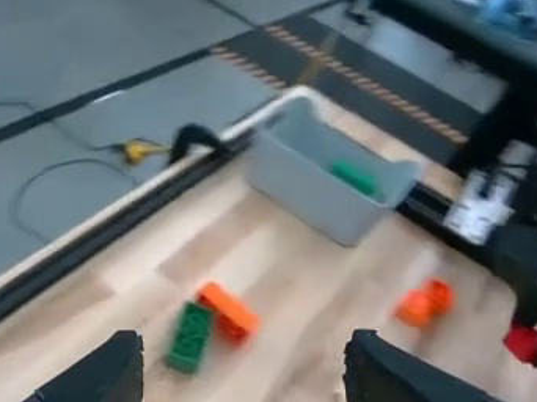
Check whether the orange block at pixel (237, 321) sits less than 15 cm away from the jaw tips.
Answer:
No.
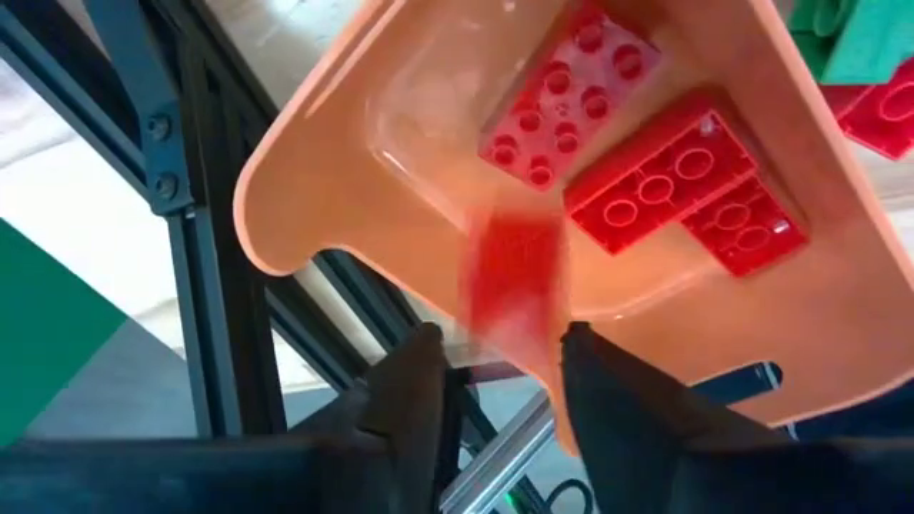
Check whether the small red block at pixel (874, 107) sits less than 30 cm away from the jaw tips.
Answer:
Yes.
